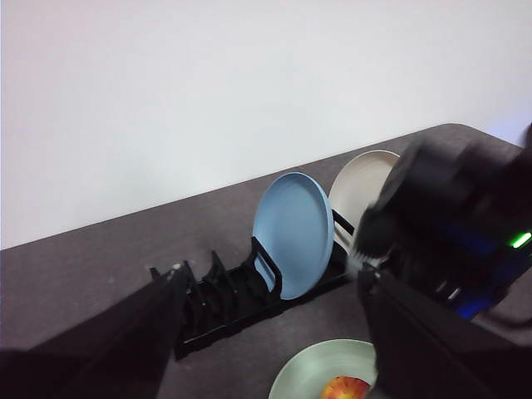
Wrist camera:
Are my fingertips within 200 millimetres of the apple @ (342, 386)?
a) No
b) Yes
Answer:
a)
